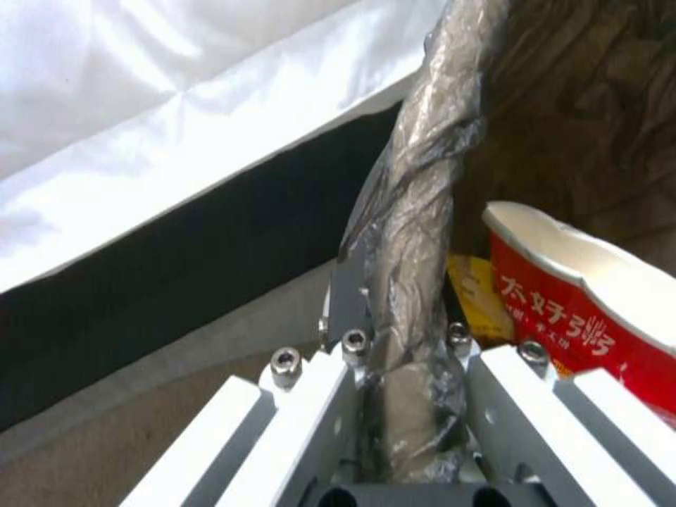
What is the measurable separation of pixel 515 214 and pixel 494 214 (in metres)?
0.012

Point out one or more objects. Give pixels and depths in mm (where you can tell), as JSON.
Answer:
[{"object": "red carton", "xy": [584, 310]}, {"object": "trash bin", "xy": [415, 210], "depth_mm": 102}, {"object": "yellow wrapper", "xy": [479, 296]}]

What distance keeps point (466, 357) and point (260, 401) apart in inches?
2.35

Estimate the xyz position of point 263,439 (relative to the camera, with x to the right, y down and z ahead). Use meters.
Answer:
(-0.015, 0.029, 0.072)

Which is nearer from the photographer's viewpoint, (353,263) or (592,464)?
(592,464)

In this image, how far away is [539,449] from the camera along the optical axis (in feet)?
0.228

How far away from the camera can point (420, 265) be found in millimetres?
99

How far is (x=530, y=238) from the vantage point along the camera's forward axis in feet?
0.665

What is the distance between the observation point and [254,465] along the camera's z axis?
6.7 cm

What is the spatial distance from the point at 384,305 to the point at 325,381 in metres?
0.025

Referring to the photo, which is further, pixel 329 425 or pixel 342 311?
pixel 342 311

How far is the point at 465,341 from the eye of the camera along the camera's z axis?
0.103 m

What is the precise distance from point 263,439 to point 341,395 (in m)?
0.023

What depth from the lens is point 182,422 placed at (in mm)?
501

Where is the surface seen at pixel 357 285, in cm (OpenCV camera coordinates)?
(0.7, 0.8, 11.8)

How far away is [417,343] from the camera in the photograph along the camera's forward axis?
95mm

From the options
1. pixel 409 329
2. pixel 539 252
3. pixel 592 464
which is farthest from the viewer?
pixel 539 252

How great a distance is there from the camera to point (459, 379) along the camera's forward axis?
9.8cm
